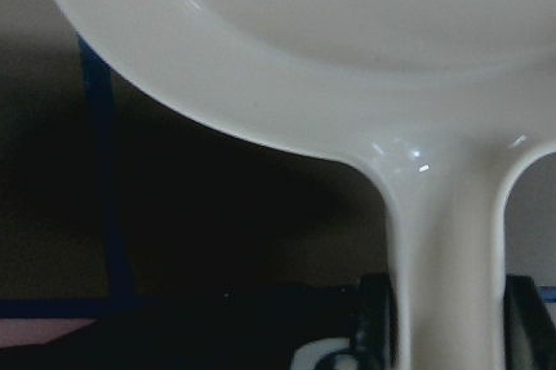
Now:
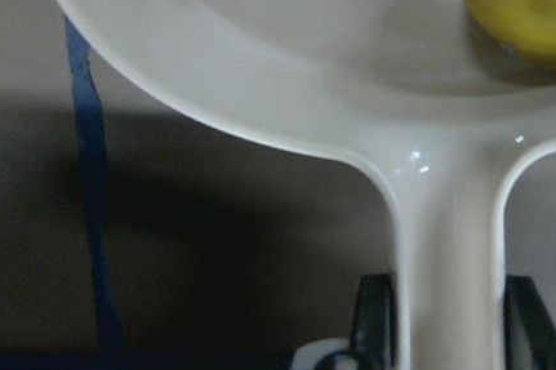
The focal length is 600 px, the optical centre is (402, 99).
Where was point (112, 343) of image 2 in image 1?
[121, 288]
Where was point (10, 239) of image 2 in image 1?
[17, 183]
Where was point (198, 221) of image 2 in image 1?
[204, 162]
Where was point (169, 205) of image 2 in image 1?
[176, 147]
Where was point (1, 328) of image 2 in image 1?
[10, 274]
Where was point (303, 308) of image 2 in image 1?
[311, 250]
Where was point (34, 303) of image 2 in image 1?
[42, 248]
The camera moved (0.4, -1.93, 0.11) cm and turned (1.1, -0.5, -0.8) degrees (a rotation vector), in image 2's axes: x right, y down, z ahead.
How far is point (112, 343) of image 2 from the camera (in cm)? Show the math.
Same point in image 1: (121, 288)
Lens distortion: small
With the camera's turn undone = (121, 288) rotated by (-1.1, 0.5, 0.8) degrees = (123, 296)
Disparity in y = 296 - 343 = -47 px
Pixels from centre = 296 - 99 = 197 px
Depth = (focal length * move down - pixels from centre * move ahead) / disparity = (600 * (-1.93) - 197 * 0.11) / (-47) = (-1158 - 21.67) / (-47) = -1179.67 / (-47) = 25.1 cm
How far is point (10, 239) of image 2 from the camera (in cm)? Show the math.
Same point in image 1: (17, 183)
Lens distortion: small
With the camera's turn undone = (17, 183) rotated by (-1.1, 0.5, 0.8) degrees = (22, 189)
Disparity in y = 189 - 239 = -50 px
Pixels from centre = 189 - 99 = 90 px
Depth = (focal length * move down - pixels from centre * move ahead) / disparity = (600 * (-1.93) - 90 * 0.11) / (-50) = (-1158 - 9.9) / (-50) = -1167.9 / (-50) = 23.4 cm
